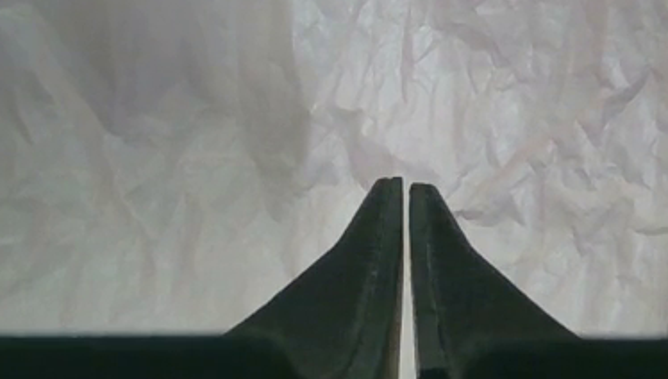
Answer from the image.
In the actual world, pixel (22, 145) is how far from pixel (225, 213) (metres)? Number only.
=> 0.050
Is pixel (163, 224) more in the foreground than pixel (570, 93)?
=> Yes.
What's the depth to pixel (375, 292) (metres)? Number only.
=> 0.094
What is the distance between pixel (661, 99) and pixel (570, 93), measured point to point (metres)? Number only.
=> 0.036
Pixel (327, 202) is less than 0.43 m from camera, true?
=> Yes.
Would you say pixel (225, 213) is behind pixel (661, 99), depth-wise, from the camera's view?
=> No.
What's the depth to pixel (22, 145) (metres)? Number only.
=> 0.179
